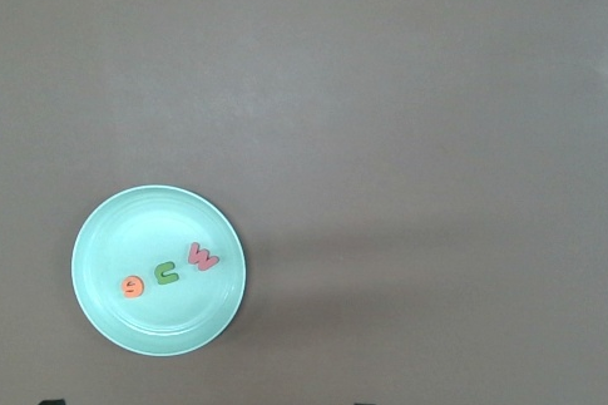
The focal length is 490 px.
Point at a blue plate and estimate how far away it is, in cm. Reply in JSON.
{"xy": [158, 268], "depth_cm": 56.7}
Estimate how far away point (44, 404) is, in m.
0.144
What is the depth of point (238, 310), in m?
0.579
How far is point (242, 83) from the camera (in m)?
0.541
